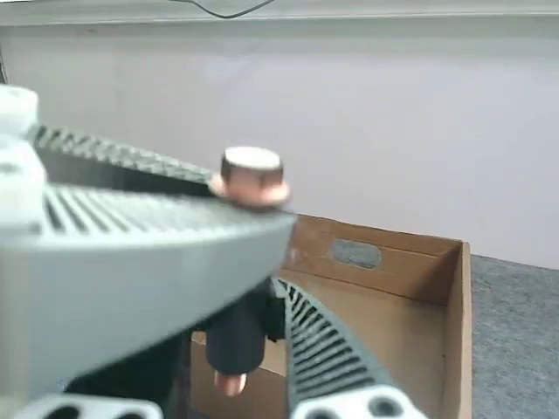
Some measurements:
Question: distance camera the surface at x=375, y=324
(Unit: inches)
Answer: 13.1 in

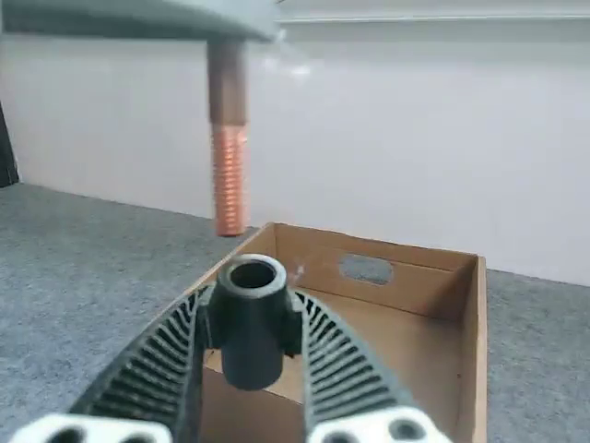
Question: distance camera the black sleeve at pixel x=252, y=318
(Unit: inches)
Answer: 4.2 in

